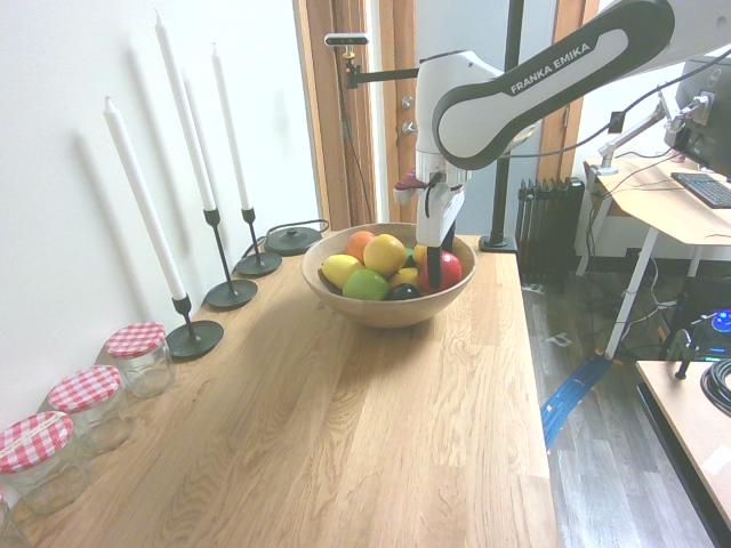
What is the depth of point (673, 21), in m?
0.410
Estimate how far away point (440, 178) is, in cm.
66.1
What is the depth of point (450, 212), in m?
0.701
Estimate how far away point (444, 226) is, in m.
0.672
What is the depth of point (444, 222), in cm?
66.8
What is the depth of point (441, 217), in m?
0.641
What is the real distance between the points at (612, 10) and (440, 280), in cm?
41.9
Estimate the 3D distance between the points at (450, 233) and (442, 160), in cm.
17.1
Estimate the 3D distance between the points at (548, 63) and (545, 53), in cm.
1.2
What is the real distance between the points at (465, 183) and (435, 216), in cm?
18.1
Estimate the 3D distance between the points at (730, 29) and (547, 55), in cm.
15.7
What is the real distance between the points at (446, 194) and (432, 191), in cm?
2.9
